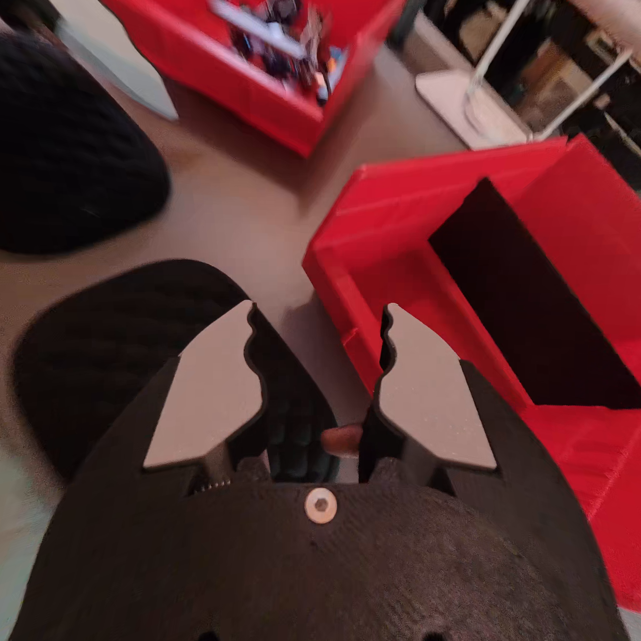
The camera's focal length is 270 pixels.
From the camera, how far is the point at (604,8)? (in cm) I'd estimate 27.4cm.
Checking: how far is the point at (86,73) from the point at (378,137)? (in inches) Somewhere around 11.1in.
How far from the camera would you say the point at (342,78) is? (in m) 0.211m from the camera.
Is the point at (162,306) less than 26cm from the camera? Yes.
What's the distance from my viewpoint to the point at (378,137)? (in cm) Looks like 33.0cm.
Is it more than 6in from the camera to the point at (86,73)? Yes.
